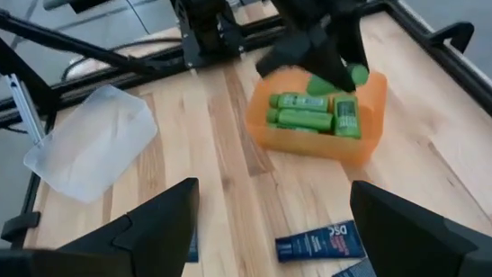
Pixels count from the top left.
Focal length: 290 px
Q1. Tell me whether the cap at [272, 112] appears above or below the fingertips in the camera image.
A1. In the camera image, the cap at [272, 112] is above the fingertips.

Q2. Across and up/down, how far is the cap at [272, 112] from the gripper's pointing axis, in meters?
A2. It's 0.028m right and 0.066m down.

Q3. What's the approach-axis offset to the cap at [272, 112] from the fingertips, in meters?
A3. 0.358m along the approach axis.

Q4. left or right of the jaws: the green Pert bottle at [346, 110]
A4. For the green Pert bottle at [346, 110], it's right.

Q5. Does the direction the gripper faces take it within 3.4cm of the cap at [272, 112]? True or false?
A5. false

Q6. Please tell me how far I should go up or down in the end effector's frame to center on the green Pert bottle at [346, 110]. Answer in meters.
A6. It's 0.054m down.

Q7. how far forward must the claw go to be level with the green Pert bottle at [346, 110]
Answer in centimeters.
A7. About 33.0cm along the axis.

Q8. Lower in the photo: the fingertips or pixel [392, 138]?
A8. The fingertips are lower in the photo.

